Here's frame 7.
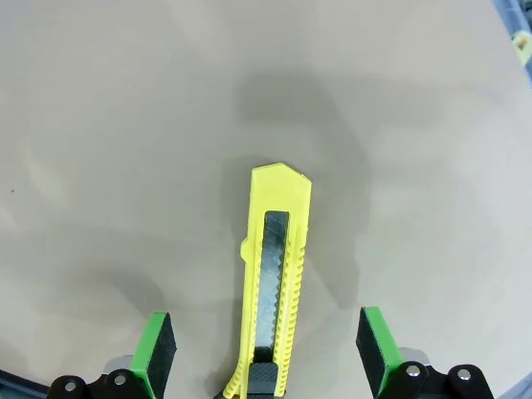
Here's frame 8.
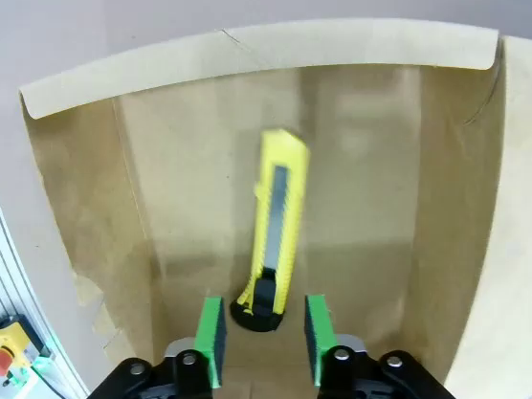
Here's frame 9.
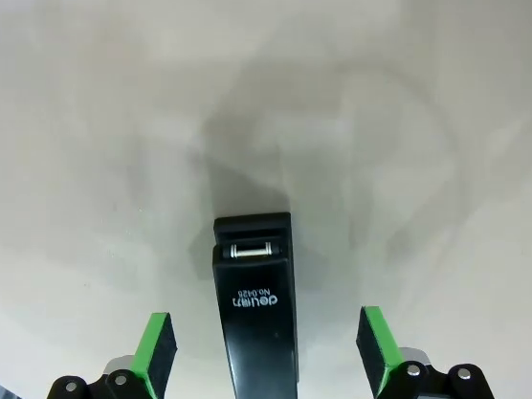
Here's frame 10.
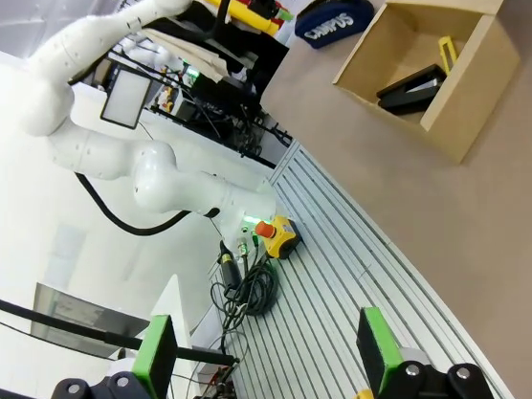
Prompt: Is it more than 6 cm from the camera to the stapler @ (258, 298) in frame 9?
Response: yep

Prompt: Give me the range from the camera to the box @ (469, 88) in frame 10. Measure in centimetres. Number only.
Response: 34.5

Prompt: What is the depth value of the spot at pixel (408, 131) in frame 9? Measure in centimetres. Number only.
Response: 13.1

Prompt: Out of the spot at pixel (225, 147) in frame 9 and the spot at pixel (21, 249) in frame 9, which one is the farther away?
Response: spot at pixel (21, 249) in frame 9

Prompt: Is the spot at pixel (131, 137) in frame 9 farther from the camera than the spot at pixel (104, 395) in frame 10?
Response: yep

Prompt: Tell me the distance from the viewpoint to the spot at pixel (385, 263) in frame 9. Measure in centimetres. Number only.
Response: 16.0

